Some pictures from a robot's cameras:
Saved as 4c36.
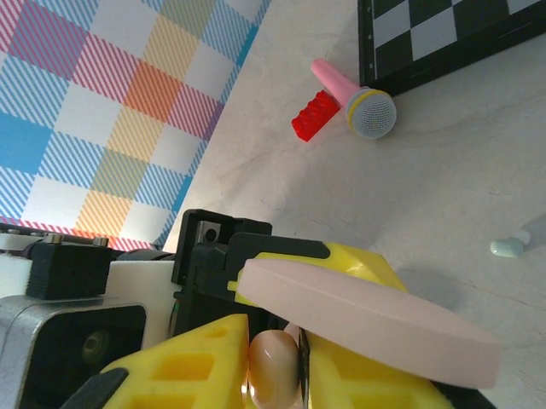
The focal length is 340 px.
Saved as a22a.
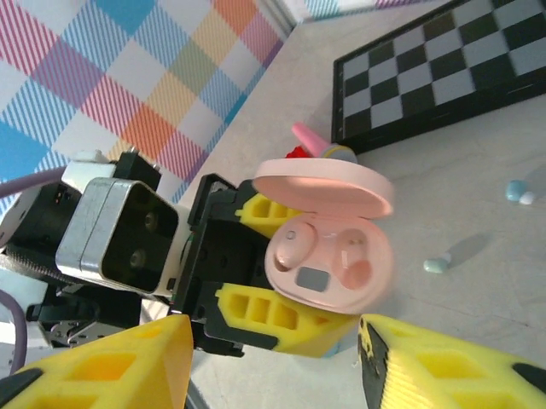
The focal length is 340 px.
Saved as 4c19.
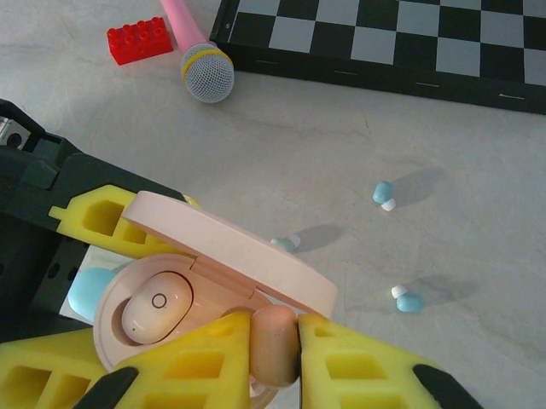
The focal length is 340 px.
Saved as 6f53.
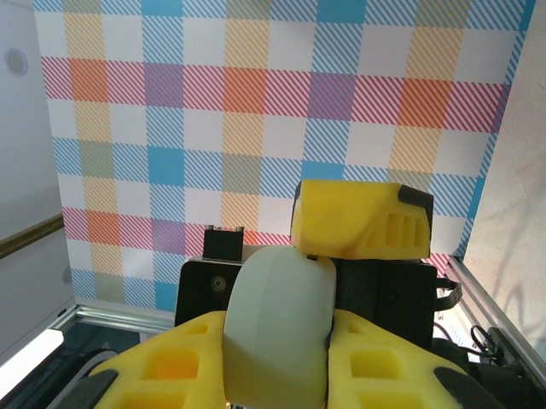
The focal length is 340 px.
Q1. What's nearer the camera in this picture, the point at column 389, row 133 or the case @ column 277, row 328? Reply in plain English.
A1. I'd say the case @ column 277, row 328.

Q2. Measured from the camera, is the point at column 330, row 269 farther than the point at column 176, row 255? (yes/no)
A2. No

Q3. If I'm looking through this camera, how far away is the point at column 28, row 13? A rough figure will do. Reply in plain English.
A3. Roughly 67 inches.

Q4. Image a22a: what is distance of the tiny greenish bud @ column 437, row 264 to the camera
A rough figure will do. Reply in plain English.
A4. Around 13 inches.

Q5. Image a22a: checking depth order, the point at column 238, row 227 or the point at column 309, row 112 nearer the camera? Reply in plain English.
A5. The point at column 238, row 227.

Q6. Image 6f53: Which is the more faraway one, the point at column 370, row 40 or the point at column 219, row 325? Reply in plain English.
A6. Farther: the point at column 370, row 40

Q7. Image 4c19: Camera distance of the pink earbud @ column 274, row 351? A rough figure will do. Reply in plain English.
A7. Estimated at 3 inches.

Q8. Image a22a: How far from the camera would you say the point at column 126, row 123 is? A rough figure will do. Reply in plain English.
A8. Approximately 27 inches.

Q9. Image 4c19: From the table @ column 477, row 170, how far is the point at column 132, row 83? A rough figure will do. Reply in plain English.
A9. My estimate is 15 inches.

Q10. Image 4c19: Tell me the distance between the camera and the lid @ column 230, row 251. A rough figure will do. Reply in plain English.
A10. Roughly 3 inches.

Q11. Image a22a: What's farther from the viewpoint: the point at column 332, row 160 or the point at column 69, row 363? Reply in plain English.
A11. It's the point at column 332, row 160.

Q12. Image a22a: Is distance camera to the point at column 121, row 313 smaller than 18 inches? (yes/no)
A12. Yes

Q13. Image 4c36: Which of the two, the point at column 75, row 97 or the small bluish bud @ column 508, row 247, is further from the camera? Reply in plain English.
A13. The point at column 75, row 97 is the more distant one.

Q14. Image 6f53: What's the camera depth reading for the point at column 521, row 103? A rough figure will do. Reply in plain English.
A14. Maybe 21 inches.

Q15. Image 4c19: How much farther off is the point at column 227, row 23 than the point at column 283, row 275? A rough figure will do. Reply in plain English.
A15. The point at column 227, row 23 sits 10 inches further back.

